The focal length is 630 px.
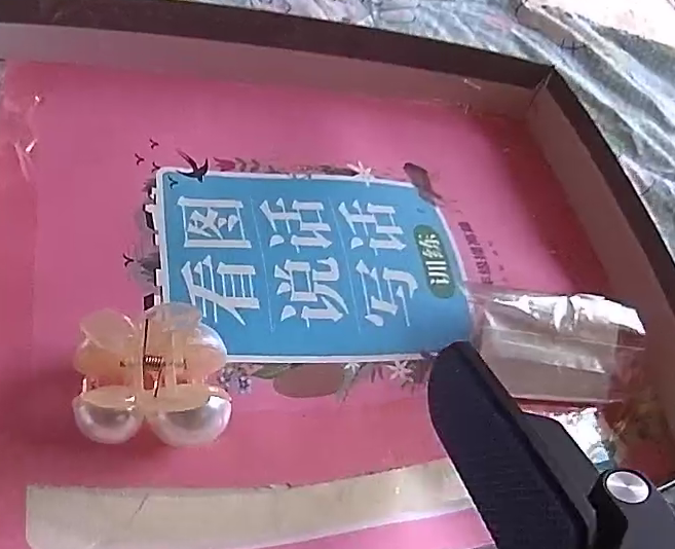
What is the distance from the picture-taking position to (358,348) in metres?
0.22

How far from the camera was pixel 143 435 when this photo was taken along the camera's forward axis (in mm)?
175

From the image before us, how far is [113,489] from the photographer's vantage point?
0.16 metres

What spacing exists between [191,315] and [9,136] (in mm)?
115

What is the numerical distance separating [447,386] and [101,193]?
0.15 metres

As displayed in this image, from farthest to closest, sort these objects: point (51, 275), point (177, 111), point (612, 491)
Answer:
point (177, 111) → point (51, 275) → point (612, 491)

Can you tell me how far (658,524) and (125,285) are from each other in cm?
17.3

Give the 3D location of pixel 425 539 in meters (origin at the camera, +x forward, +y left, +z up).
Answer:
(0.189, -0.032, -0.083)

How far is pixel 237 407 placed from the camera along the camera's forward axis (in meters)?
0.19

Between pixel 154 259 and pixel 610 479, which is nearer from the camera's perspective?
pixel 610 479

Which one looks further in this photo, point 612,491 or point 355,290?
point 355,290

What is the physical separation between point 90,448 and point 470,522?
0.12 m

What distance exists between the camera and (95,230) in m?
0.21

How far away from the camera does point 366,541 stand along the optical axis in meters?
0.18

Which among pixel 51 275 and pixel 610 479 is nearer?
pixel 610 479

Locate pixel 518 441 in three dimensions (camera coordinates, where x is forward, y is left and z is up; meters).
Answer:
(0.091, -0.028, -0.025)

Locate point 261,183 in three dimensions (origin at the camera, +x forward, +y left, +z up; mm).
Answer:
(248, 30, 36)

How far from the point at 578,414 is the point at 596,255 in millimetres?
94

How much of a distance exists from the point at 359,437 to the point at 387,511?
2.7cm

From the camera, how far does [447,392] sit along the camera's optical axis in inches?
4.53

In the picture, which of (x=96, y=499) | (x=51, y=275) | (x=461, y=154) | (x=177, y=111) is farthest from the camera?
(x=461, y=154)

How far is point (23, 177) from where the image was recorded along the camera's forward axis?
209 millimetres

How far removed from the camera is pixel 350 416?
0.21m
